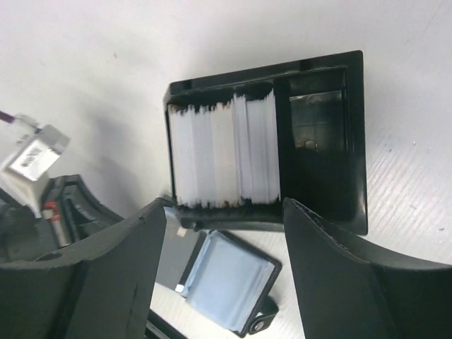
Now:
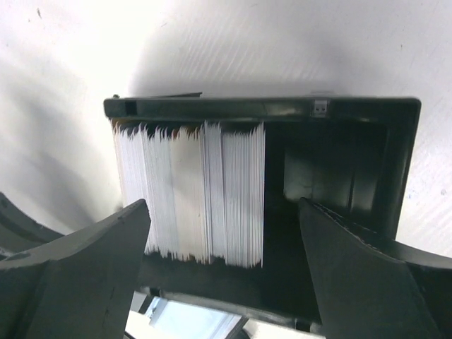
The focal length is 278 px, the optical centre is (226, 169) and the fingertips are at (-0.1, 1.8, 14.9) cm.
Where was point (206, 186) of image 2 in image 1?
[236, 143]
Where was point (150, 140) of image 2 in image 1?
[196, 115]
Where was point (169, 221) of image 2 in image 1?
[209, 176]
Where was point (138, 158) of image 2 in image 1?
[187, 130]
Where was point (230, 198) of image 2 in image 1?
[254, 150]
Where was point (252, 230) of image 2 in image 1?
[271, 173]
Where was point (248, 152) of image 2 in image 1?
[264, 113]
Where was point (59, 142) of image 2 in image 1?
[118, 146]
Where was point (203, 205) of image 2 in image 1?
[234, 159]
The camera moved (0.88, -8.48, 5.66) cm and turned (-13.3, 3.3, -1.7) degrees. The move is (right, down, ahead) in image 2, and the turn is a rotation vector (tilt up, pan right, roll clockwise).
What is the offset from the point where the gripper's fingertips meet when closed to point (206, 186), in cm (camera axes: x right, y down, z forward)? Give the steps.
In image 1: (236, 143)
Lens distortion: small
Corrected for the turn = (236, 143) rotated by (13.3, -3.3, 1.7) degrees = (222, 75)
Shift in y = 75 - 186 = -111 px
Pixels from centre = 75 - 169 = -94 px
Depth = (focal length * move down - pixels from centre * move ahead) / shift = (278 * (-8.48) - (-94) * 5.66) / (-111) = (-2357.44 - (-532.04)) / (-111) = -1825.4 / (-111) = 16.4 cm
Right of the camera = (x - centre x) * depth / focal length = (206 - 226) * 16.4 / 278 = -1.2 cm
Down from the camera = (y - centre y) * depth / focal length = (186 - 169) * 16.4 / 278 = 1.0 cm
From the fingertips = (right, down, depth) - fingertips = (-1.2, 1.0, 16.4) - (-0.1, 1.8, 14.9) = (-1.1, -0.8, 1.5) cm
Would the fingertips close on that exact spot? no
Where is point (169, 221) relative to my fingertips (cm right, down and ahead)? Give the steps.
In image 1: (209, 176)
Lens distortion: small
Corrected for the turn = (209, 176) rotated by (13.3, -3.3, 1.7) degrees = (193, 110)
Shift in y = 110 - 221 = -111 px
Pixels from centre = 110 - 169 = -59 px
Depth = (focal length * move down - pixels from centre * move ahead) / shift = (278 * (-8.48) - (-59) * 5.66) / (-111) = (-2357.44 - (-333.94)) / (-111) = -2023.5 / (-111) = 18.2 cm
Right of the camera = (x - centre x) * depth / focal length = (169 - 226) * 18.2 / 278 = -3.7 cm
Down from the camera = (y - centre y) * depth / focal length = (221 - 169) * 18.2 / 278 = 3.4 cm
From the fingertips = (right, down, depth) - fingertips = (-3.7, 3.4, 18.2) - (-0.1, 1.8, 14.9) = (-3.6, 1.6, 3.3) cm
Would the fingertips close on that exact spot? no
